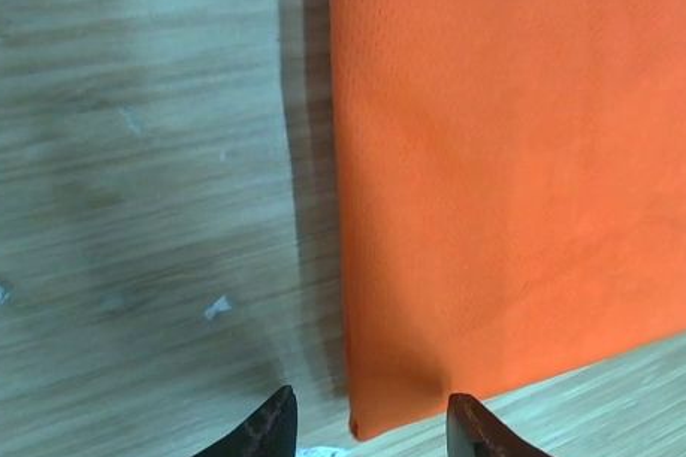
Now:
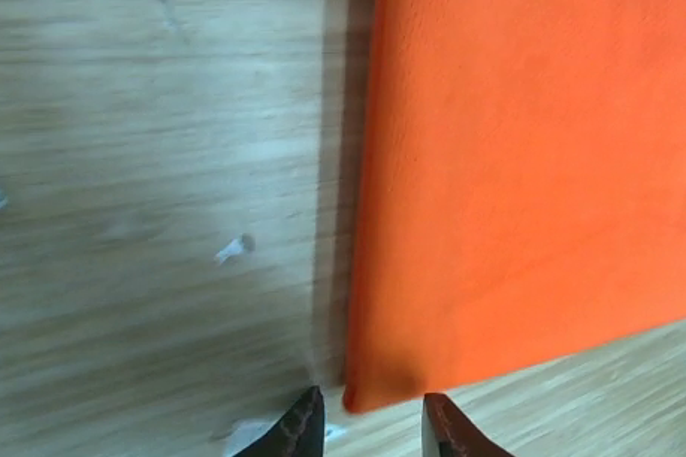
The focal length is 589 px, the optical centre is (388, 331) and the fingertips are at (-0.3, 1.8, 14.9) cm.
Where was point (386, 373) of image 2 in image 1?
[393, 390]
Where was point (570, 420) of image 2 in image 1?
[598, 426]
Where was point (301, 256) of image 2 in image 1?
[289, 304]
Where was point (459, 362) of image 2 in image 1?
[475, 375]
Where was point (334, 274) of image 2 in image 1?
[324, 315]
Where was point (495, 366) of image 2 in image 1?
[513, 379]
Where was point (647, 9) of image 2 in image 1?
[634, 19]
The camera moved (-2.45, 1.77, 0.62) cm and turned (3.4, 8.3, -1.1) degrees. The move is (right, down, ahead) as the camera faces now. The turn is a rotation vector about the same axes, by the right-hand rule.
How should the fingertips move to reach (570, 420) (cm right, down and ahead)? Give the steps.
Match in image 1: (598, 426)
Lens distortion: small
Corrected for the turn = (598, 426) rotated by (-3.4, -8.3, 1.1) degrees = (506, 461)
Disparity in x = 506 − 570 = -64 px
Pixels from centre = 506 − 388 = 118 px
Depth = (focal length × move right − pixels from centre × move ahead) ÷ disparity = (589 × (-2.45) − 118 × 0.62) ÷ (-64) = (-1443.05 − 73.16) ÷ (-64) = -1516.21 ÷ (-64) = 23.7 cm
Right of the camera = (x − centre x) × depth ÷ focal length = (570 − 388) × 23.7 ÷ 589 = 7.3 cm
Down from the camera = (y − centre y) × depth ÷ focal length = (420 − 331) × 23.7 ÷ 589 = 3.6 cm
From the fingertips = (right, down, depth) − fingertips = (7.3, 3.6, 23.7) − (-0.3, 1.8, 14.9) = (7.6, 1.8, 8.8) cm
Would closing now pinch that exact spot? no
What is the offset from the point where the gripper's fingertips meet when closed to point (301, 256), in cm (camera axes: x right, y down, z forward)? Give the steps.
Match in image 1: (289, 304)
Lens distortion: small
Corrected for the turn = (289, 304) rotated by (-3.4, -8.3, 1.1) degrees = (199, 336)
Disparity in x = 199 − 301 = -102 px
Pixels from centre = 199 − 388 = -189 px
Depth = (focal length × move right − pixels from centre × move ahead) ÷ disparity = (589 × (-2.45) − (-189) × 0.62) ÷ (-102) = (-1443.05 − (-117.18)) ÷ (-102) = -1325.87 ÷ (-102) = 13.0 cm
Right of the camera = (x − centre x) × depth ÷ focal length = (301 − 388) × 13.0 ÷ 589 = -1.9 cm
Down from the camera = (y − centre y) × depth ÷ focal length = (256 − 331) × 13.0 ÷ 589 = -1.7 cm
From the fingertips = (right, down, depth) − fingertips = (-1.9, -1.7, 13.0) − (-0.3, 1.8, 14.9) = (-1.6, -3.5, -1.9) cm
Would closing now pinch that exact spot? no
